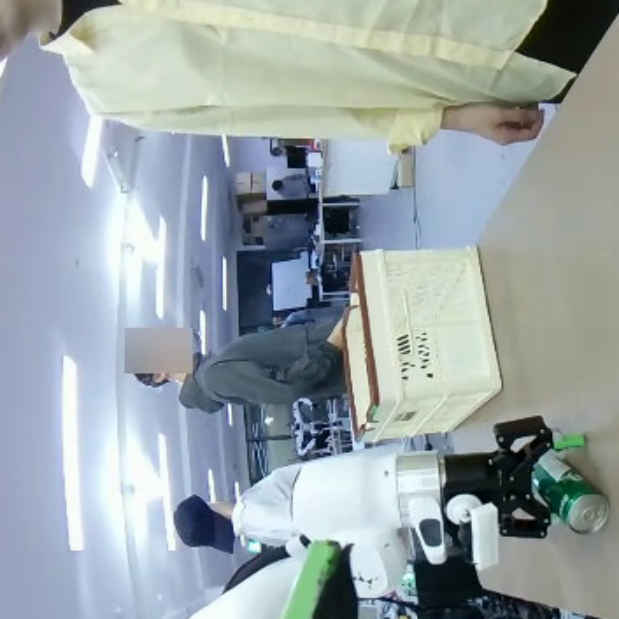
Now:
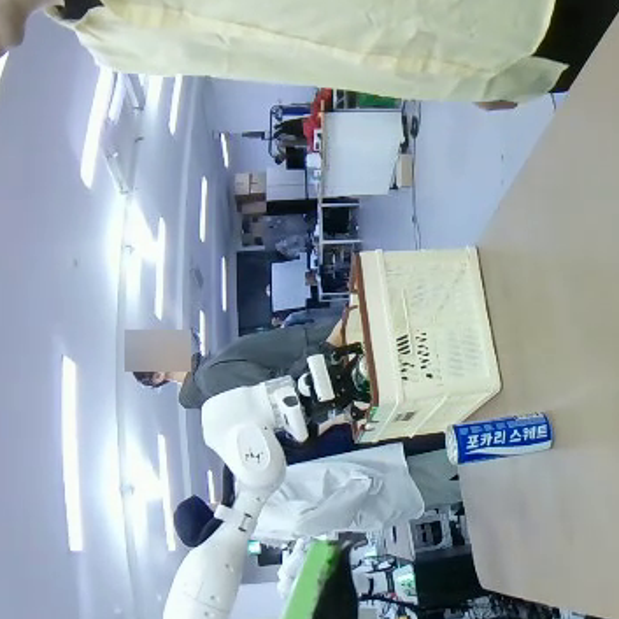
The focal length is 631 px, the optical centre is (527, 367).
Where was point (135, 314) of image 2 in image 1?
[136, 313]
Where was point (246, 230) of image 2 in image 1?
[247, 230]
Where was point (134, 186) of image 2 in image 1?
[134, 185]
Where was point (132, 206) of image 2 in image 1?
[132, 205]
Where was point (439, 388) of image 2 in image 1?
[439, 387]
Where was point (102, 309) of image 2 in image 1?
[102, 308]
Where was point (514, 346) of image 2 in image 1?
[515, 346]
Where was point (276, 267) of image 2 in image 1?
[276, 266]
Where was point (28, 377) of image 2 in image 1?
[29, 377]
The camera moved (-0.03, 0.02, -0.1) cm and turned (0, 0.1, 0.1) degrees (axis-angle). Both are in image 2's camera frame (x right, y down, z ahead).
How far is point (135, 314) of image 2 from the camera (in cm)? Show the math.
Match in image 1: (136, 313)
Lens distortion: too large to triangulate
Depth by eye ~ 416.9 cm
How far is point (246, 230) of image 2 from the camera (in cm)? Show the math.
Match in image 1: (247, 230)
Lens distortion: too large to triangulate
Depth by eye ~ 481.5 cm
